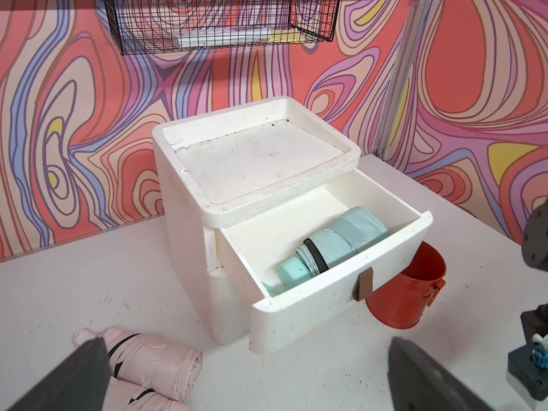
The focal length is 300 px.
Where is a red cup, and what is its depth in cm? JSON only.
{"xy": [399, 301], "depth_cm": 47.0}
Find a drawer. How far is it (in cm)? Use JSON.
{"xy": [257, 243], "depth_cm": 41.7}
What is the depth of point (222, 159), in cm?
44.8
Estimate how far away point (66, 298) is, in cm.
53.9
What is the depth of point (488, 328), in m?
0.50
